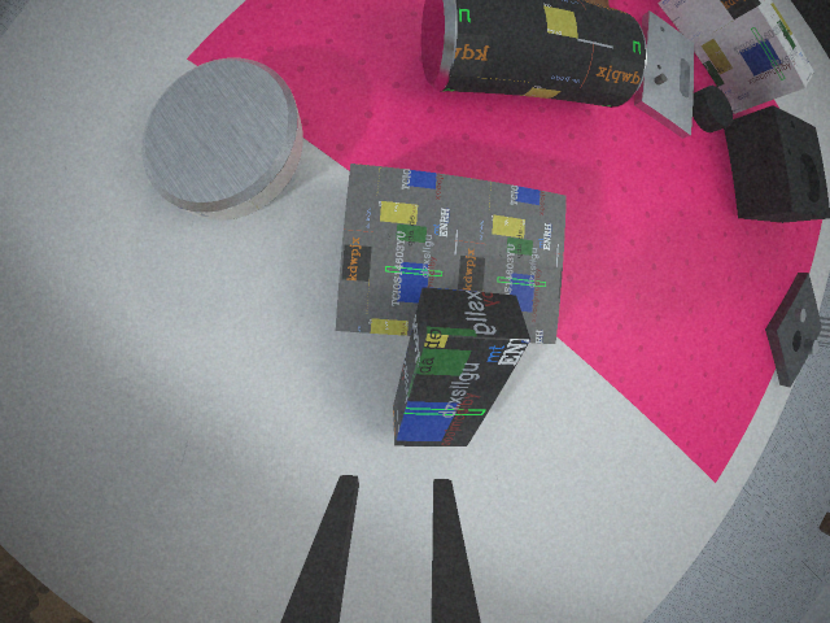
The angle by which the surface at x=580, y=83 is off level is 70 deg.
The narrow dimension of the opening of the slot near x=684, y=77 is 1.1cm.
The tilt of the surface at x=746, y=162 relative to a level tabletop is 90 deg.
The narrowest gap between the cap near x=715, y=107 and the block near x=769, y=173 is 0.9cm.
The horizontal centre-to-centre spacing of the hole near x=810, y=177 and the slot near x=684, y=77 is 13.0cm.
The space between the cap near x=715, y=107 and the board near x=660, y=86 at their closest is 0.4cm.
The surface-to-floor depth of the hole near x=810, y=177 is 1.1cm.
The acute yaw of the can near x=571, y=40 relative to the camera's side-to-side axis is 5 deg.
